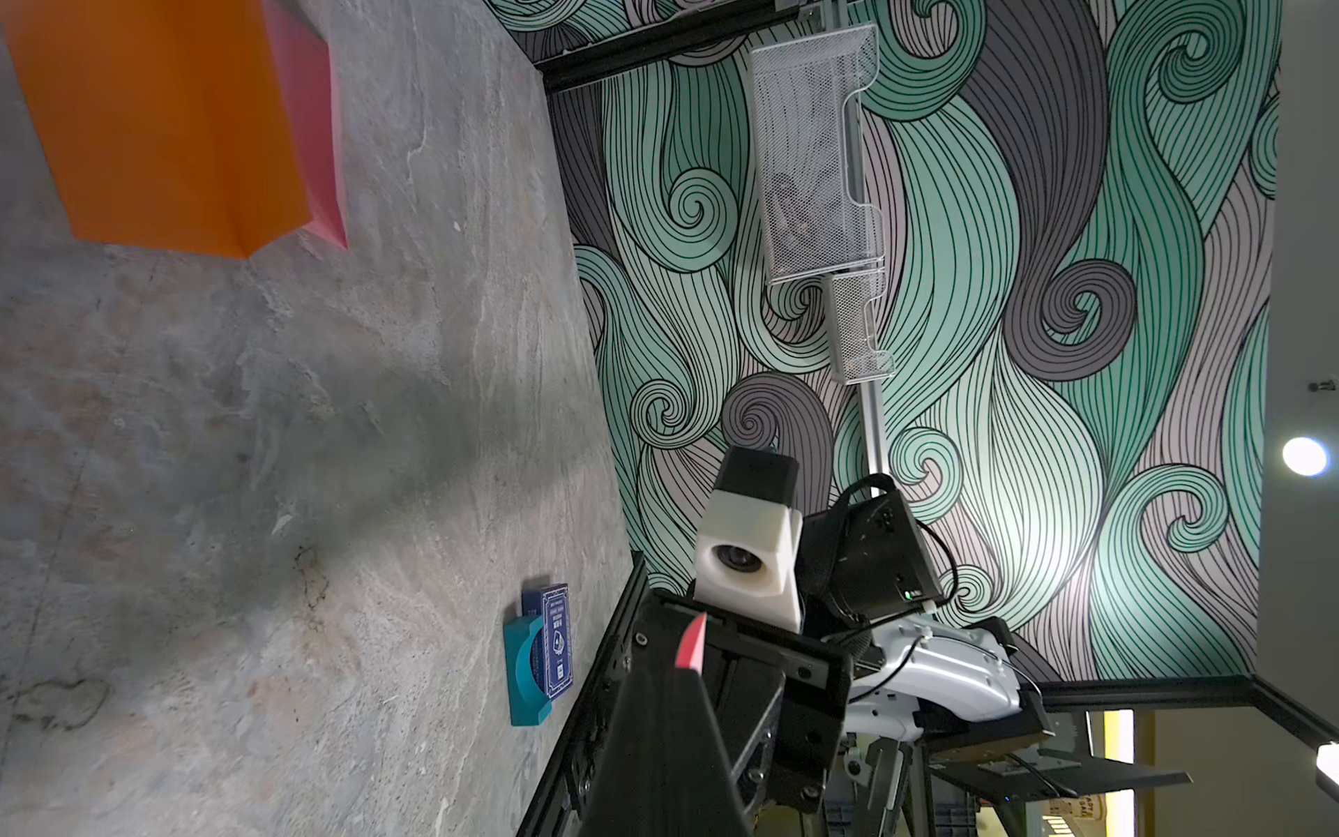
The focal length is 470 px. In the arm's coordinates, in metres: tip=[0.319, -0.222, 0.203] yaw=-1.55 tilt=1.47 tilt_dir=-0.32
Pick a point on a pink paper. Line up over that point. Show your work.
Pink paper: at (309, 85)
Where the gripper would land: (2, 753)
Offset right in the picture ~ -0.087 m (as if seen from straight overhead; perspective puts the point's pixel right of the landing spot)
Offset up in the picture ~ 0.294 m
Picture right, in the arm's axes = (cos(yaw), sin(yaw)) = (cos(-1.55), sin(-1.55)) = (0.021, -1.000)
Picture up, in the arm's axes = (-sin(yaw), cos(yaw)) = (1.000, 0.021)
Move = offset right * picture right + offset up * picture up = -0.087 * (0.021, -1.000) + 0.294 * (1.000, 0.021) = (0.292, 0.093) m
Target = tip + move = (0.319, -0.222) + (0.292, 0.093) = (0.611, -0.129) m
Distance to move = sqrt(0.292**2 + 0.093**2) = 0.306 m
Lined up before the move (within 0.02 m)? 0.306 >= 0.02, so no
